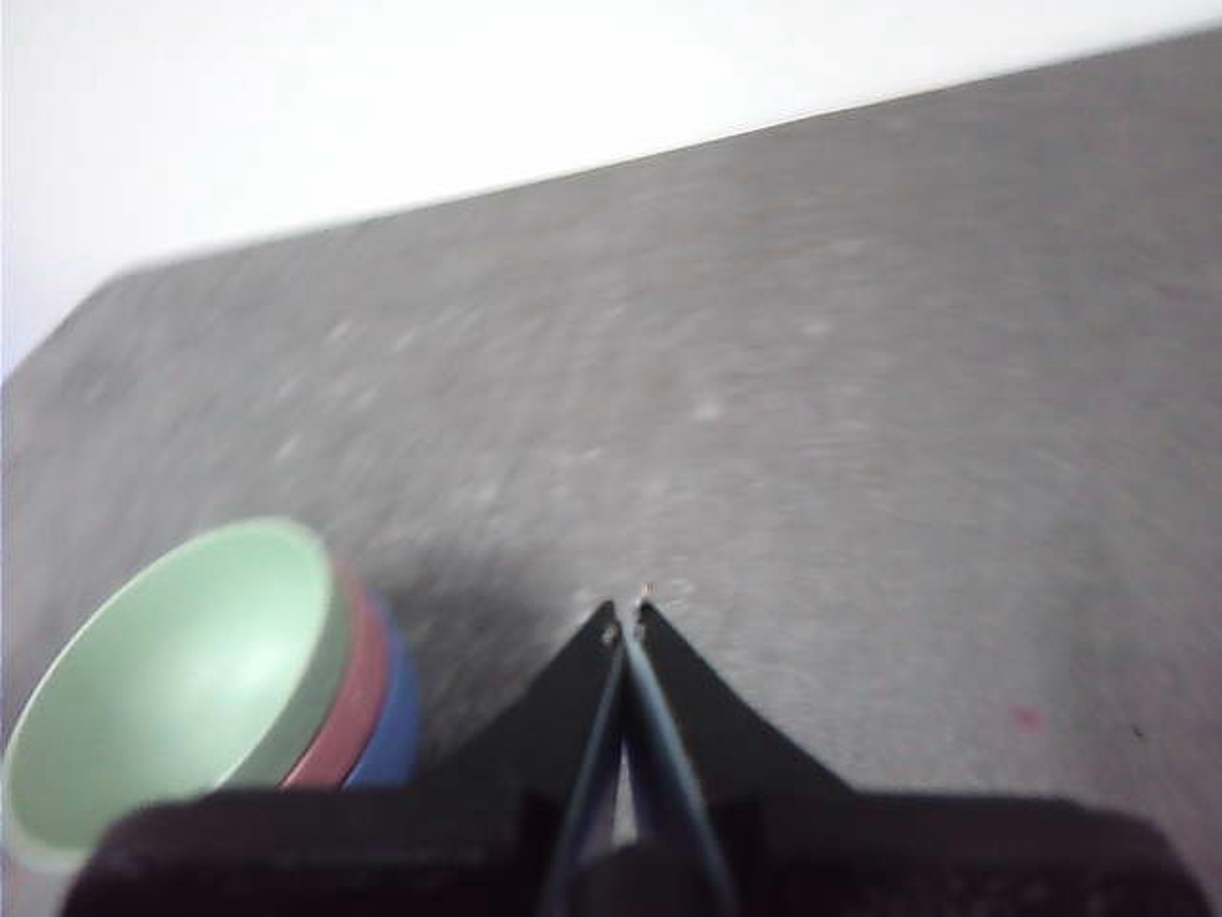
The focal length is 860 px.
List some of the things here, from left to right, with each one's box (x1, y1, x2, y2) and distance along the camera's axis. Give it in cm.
light green bowl: [2, 520, 349, 871]; 41.8 cm
pink bowl: [281, 569, 388, 787]; 33.4 cm
blue bowl: [344, 588, 420, 787]; 35.9 cm

